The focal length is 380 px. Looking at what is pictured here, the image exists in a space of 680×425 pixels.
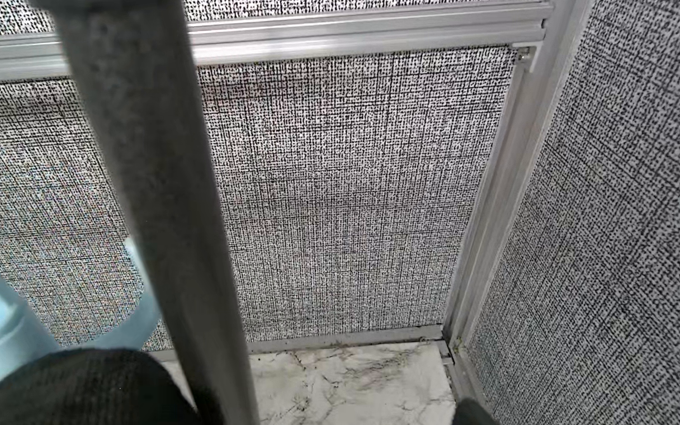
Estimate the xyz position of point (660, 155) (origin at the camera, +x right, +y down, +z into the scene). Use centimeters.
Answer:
(24.8, -4.1, 31.7)

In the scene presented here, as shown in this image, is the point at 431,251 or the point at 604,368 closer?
the point at 604,368

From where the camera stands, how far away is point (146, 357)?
0.071 meters

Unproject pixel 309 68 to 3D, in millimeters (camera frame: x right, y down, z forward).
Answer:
(-33, -138, 385)

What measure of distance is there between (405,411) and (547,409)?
0.602ft

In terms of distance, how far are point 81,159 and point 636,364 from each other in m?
0.591

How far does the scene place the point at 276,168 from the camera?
17.98 inches

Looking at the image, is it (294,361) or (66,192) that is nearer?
(66,192)

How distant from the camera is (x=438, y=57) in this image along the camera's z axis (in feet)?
1.307

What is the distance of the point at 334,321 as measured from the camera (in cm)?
64.8

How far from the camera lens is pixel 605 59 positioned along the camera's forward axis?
1.150ft

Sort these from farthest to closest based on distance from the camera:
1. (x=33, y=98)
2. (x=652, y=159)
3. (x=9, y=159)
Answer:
(x=9, y=159) > (x=33, y=98) > (x=652, y=159)

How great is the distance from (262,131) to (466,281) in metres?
0.386

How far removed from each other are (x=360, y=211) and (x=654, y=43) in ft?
1.048

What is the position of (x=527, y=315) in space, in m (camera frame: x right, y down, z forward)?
(0.234, 0.121, 0.500)

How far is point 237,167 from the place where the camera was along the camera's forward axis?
44.9 cm

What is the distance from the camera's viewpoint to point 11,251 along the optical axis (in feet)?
1.569

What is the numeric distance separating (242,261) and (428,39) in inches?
14.49

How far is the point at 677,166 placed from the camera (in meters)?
0.306

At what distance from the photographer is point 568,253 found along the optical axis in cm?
42.5

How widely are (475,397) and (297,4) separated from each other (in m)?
0.575

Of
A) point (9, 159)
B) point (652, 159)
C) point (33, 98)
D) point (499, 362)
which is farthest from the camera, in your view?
point (499, 362)

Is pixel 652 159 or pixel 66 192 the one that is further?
pixel 66 192
